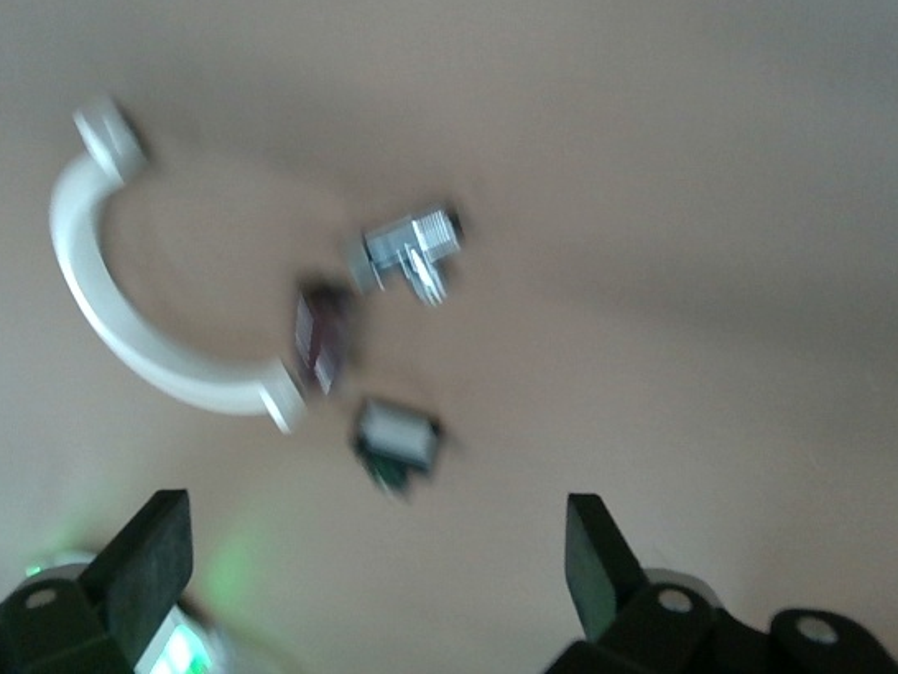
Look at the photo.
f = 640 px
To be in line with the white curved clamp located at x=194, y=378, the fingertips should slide 12.9 centimetres to the left.
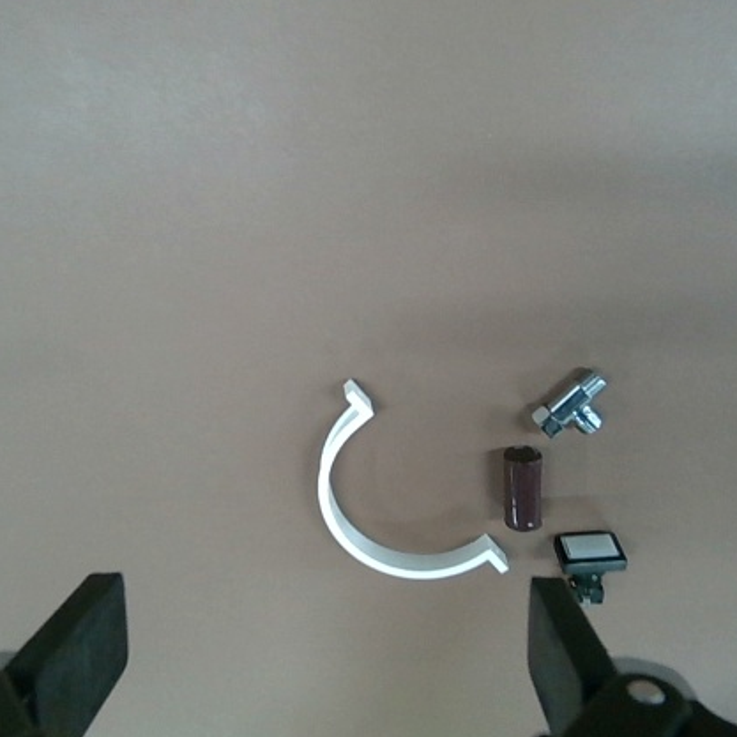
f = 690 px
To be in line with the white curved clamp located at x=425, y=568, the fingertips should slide 5.5 centimetres to the right.
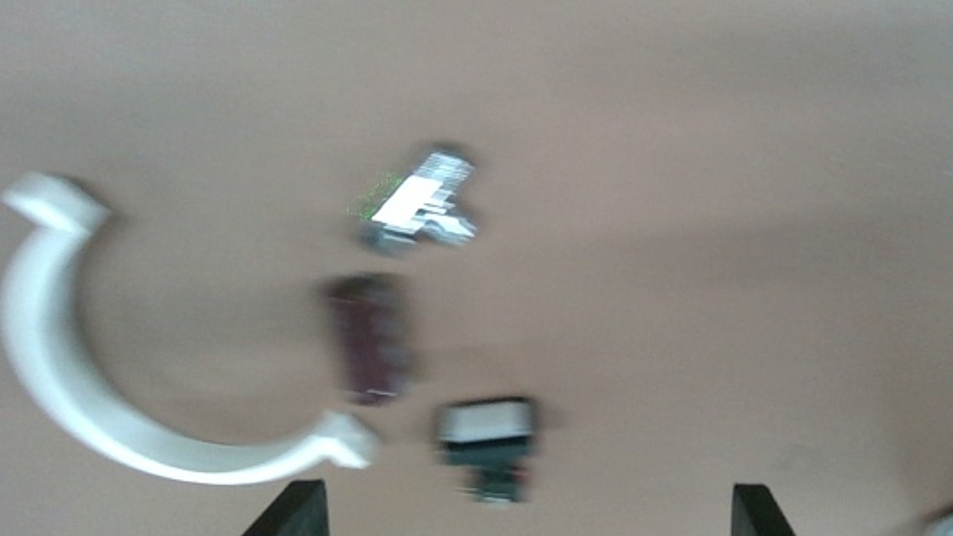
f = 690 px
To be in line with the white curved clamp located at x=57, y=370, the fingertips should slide 24.3 centimetres to the left.
